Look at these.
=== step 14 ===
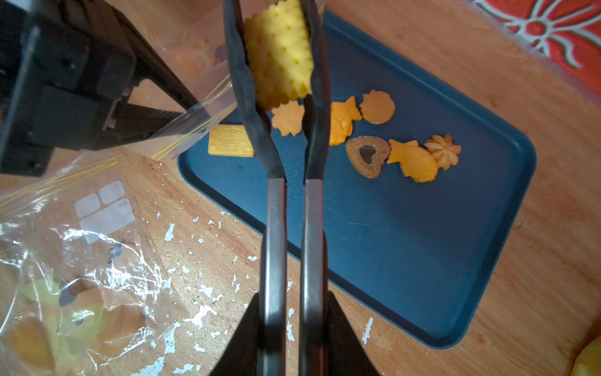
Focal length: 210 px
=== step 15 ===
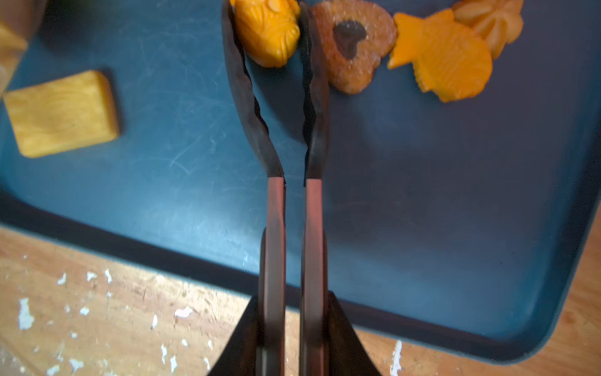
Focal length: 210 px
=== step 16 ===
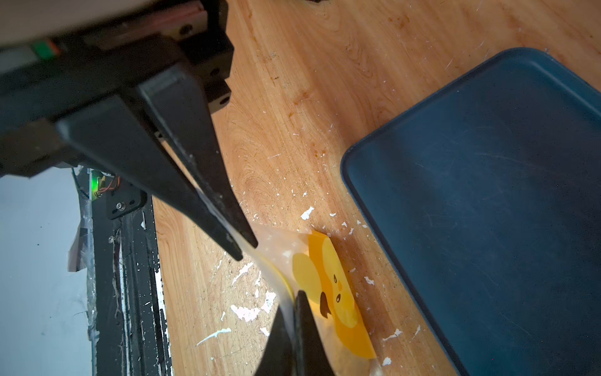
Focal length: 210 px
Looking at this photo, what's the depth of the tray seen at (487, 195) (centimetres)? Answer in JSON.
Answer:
{"answer_cm": 22.9}
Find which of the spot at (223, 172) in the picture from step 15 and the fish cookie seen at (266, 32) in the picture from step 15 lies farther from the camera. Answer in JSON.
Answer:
{"answer": "spot at (223, 172) in the picture from step 15"}
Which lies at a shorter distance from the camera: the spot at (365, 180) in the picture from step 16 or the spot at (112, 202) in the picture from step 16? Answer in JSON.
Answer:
{"answer": "spot at (365, 180) in the picture from step 16"}
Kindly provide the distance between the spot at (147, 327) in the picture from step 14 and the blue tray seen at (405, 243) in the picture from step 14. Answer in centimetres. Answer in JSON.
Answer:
{"answer_cm": 31.1}
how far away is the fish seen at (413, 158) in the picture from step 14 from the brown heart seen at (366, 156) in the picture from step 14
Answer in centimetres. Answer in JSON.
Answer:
{"answer_cm": 5.5}
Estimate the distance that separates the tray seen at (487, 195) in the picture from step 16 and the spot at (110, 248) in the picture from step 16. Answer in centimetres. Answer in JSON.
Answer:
{"answer_cm": 52.5}
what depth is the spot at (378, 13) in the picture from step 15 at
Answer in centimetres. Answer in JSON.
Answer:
{"answer_cm": 12.2}
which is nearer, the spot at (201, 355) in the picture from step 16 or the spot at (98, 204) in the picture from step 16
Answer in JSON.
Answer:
{"answer": "spot at (201, 355) in the picture from step 16"}
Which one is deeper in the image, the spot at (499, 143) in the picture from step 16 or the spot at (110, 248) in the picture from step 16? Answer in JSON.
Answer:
{"answer": "spot at (110, 248) in the picture from step 16"}
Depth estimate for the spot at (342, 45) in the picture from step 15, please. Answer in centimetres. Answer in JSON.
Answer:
{"answer_cm": 12.2}
